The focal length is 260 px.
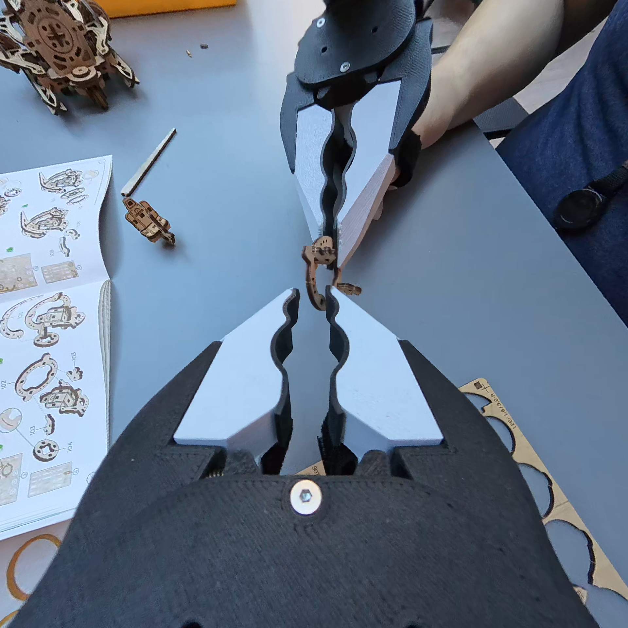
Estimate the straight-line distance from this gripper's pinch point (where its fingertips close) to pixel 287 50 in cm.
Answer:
37.7

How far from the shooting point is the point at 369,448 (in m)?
0.067

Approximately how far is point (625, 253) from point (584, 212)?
4.4cm

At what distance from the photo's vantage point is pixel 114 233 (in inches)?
9.04

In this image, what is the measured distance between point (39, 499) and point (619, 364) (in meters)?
0.388

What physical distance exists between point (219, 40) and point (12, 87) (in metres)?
0.249

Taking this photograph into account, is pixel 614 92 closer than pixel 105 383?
No

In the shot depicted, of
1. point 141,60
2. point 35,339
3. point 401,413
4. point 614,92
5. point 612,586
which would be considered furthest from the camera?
point 141,60

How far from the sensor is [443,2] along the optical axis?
1862 millimetres

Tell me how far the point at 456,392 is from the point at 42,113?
1.538 ft

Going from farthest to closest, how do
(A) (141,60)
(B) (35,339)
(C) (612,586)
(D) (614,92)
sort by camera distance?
1. (A) (141,60)
2. (D) (614,92)
3. (B) (35,339)
4. (C) (612,586)

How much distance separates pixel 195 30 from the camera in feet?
1.167

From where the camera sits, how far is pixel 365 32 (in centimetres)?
14.9

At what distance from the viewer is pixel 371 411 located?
0.230 feet

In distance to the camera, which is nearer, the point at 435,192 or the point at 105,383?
the point at 105,383

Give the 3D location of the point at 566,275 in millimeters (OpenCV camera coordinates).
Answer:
(208, -32, 217)

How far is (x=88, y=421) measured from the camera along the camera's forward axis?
0.560 ft

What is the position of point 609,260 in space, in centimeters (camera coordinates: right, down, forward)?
(24.5, -4.4, 21.8)

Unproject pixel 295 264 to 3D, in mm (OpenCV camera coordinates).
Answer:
(-16, -42, 220)

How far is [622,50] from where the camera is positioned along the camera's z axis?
7.94 inches

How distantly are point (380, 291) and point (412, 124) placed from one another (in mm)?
109

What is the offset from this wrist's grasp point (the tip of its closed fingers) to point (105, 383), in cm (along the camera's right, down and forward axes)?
(-14.2, 6.2, 2.7)

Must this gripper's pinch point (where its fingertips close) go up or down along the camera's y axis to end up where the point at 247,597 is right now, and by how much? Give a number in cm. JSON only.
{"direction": "down", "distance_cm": 5.7}

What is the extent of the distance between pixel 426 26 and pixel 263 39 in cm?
32.3

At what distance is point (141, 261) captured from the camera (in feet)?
0.720

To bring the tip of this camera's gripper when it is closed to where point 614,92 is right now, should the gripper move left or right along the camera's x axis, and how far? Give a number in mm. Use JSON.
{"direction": "right", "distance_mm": 239}

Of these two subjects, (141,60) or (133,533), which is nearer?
(133,533)
